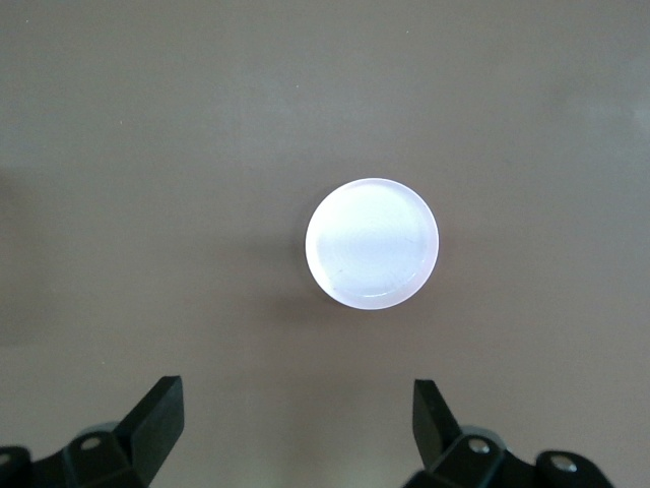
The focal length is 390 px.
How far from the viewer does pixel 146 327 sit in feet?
1.89

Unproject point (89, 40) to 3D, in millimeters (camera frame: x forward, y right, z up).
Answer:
(506, -309, 267)

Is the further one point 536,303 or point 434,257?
point 536,303

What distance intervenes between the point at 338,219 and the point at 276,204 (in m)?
0.09

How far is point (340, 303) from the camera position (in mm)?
574

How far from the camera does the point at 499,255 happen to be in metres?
0.57

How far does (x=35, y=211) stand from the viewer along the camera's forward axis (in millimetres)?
542

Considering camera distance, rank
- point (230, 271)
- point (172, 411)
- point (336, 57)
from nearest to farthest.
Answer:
point (172, 411)
point (336, 57)
point (230, 271)

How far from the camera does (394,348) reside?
590 millimetres

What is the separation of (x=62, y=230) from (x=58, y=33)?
25.8 cm

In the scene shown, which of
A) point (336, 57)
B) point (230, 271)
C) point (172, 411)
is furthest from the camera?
point (230, 271)

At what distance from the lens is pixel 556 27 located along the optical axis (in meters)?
0.52

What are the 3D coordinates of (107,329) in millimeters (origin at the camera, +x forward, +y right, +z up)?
(573, -324, -124)

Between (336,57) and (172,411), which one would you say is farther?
(336,57)

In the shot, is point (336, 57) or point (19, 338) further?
point (19, 338)

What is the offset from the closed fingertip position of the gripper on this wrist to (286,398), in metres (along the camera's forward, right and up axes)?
(0.435, -0.051, -0.173)

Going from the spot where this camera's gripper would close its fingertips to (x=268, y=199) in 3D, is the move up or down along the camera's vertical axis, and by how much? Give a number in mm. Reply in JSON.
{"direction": "up", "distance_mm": 123}

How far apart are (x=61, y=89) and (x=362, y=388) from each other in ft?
1.95

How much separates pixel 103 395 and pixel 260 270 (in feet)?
1.02

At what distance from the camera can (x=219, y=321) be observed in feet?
1.89

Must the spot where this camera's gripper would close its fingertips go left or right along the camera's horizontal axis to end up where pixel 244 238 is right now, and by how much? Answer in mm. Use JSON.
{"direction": "left", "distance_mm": 107}

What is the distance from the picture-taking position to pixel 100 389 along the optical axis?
0.59 m

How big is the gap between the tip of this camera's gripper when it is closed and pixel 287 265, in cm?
40.5

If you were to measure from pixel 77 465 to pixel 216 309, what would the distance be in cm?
48.7

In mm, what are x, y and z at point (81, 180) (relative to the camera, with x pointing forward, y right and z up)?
(536, -338, 90)

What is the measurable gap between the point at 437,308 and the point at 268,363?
264 millimetres

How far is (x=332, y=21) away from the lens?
51.1 cm
